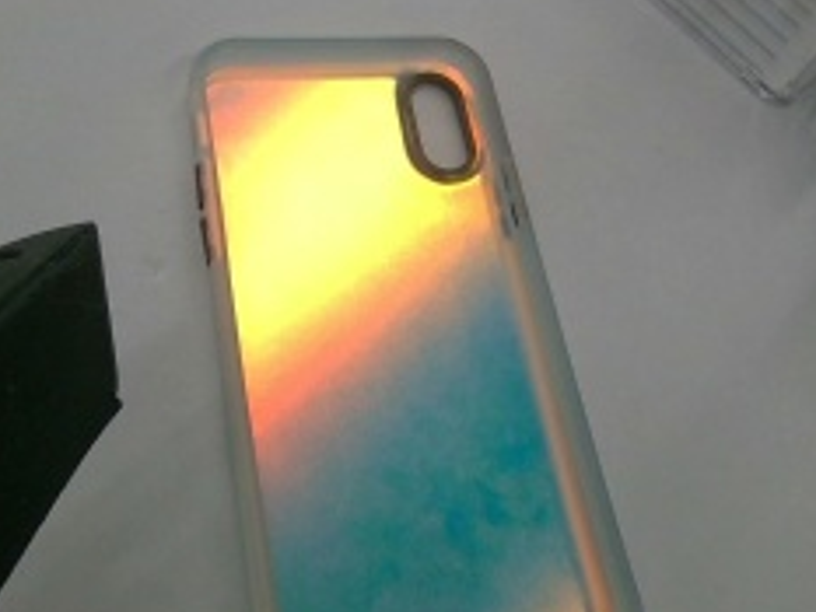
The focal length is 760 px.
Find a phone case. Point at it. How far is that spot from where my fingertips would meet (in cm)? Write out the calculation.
Where the fingertips would meet: at (463, 255), depth: about 11.2 cm
Phone case: at (436, 547), depth: about 15.2 cm
Forward = object depth - fingertip depth = 15.2 - 11.2 = 4.0 cm
Right of the fingertips: about -0.2 cm
Down from the fingertips: about 5.9 cm
Straight-line distance = sqrt(forward^2 + right^2 + down^2) = sqrt(4.0^2 + (-0.2)^2 + 5.9^2) = 7.1 cm
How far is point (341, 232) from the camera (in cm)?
17.5
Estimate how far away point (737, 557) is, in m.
0.17
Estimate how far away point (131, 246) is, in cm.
16.1
